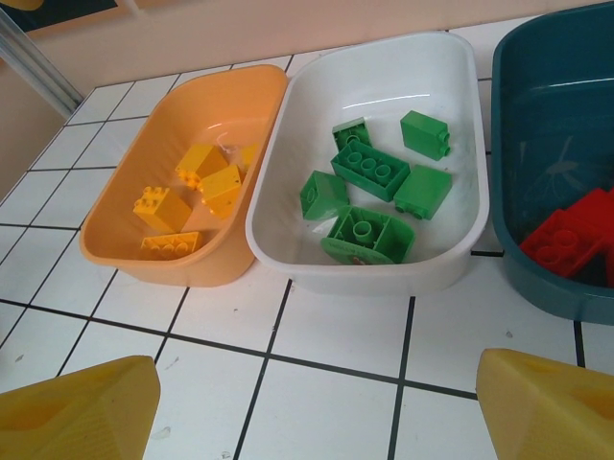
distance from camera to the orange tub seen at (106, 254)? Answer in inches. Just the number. 13.2
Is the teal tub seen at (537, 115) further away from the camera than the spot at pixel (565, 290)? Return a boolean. True
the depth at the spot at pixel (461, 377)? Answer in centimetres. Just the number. 23.4
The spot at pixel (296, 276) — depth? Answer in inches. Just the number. 10.4
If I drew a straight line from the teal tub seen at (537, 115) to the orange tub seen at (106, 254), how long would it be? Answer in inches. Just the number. 15.5
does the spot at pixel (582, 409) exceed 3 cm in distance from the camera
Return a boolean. True
